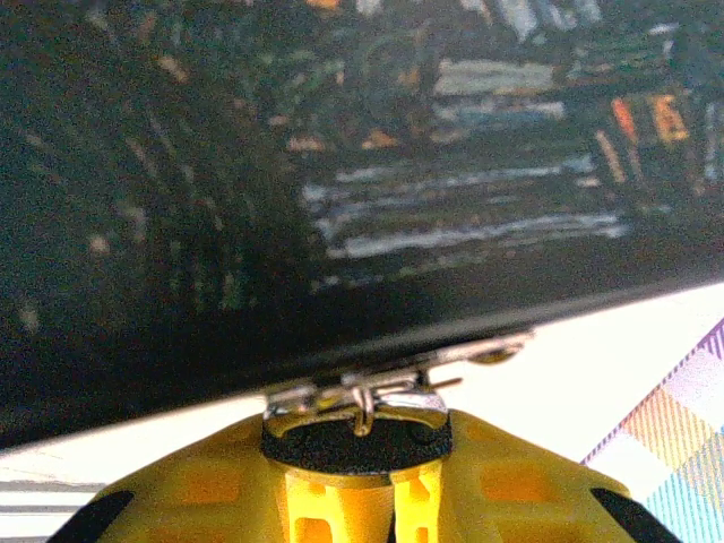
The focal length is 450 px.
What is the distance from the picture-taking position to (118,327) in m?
0.062

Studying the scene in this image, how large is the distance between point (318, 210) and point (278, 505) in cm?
4.3

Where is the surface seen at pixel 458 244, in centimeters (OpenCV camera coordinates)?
(1.6, -0.4, 7.0)

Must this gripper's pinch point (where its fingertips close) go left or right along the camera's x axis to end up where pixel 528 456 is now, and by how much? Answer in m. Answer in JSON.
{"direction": "right", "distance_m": 0.027}

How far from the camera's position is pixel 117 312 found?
6.2 centimetres

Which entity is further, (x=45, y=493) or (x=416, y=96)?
(x=45, y=493)

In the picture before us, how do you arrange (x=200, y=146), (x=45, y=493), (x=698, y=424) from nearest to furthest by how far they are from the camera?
(x=200, y=146), (x=45, y=493), (x=698, y=424)

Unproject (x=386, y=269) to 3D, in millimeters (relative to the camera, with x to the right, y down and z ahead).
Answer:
(5, -1, 69)

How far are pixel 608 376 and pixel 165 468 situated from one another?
1.997ft

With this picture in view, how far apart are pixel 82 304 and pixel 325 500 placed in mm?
50

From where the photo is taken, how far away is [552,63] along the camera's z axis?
67mm

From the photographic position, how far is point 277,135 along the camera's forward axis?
0.062m

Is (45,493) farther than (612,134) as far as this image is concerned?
Yes

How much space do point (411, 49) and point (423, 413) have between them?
2.26 inches

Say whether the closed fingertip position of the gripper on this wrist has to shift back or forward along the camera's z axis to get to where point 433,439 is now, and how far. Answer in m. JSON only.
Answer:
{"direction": "back", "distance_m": 0.020}

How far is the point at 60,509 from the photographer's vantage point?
28.5cm

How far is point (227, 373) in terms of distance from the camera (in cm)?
6.7

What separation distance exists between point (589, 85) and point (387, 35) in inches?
1.31

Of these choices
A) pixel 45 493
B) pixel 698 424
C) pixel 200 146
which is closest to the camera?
pixel 200 146

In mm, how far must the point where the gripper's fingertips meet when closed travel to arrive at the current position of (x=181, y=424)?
237

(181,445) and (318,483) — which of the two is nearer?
(318,483)

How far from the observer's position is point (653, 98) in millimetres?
70

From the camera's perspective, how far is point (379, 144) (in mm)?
65

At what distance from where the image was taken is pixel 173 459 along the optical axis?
0.071m

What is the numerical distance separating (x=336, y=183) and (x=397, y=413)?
4.0 cm

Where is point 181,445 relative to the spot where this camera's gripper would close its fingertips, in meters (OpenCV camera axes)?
(-0.120, 0.082, 0.209)

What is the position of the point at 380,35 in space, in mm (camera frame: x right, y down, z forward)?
(3, -33, 61)
